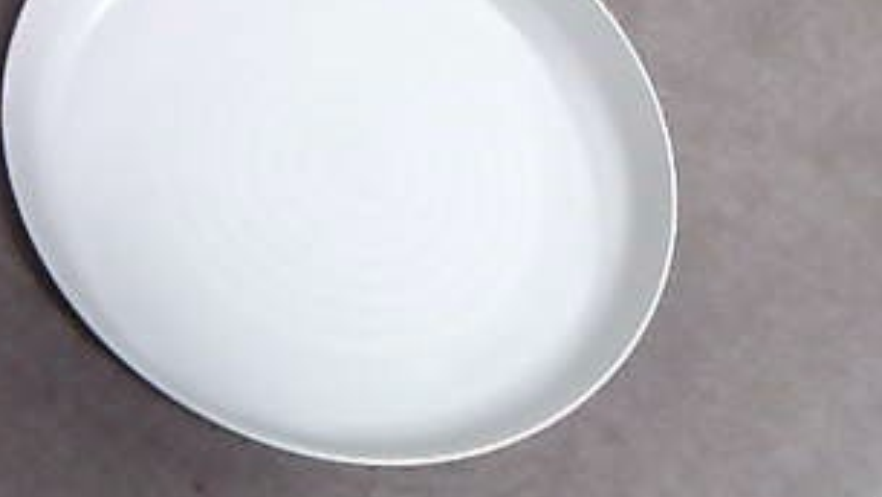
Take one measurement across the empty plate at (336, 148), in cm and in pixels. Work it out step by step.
True span: about 18.8 cm
Opposite edges: (24, 0), (653, 314)
Apparent span = sqrt((653 - 24)^2 + (314 - 0)^2) = 703 px
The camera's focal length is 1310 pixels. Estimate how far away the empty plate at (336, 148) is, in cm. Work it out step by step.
Distance from the camera = focal length * true span / apparent span = 1310 * 18.8 / 703 = 35.0 cm
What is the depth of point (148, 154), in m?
0.352
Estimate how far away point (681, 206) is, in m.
0.422
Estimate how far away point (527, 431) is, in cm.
35.6
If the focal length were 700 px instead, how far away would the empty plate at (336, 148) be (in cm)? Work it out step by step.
Distance from the camera = focal length * true span / apparent span = 700 * 18.8 / 703 = 18.7 cm
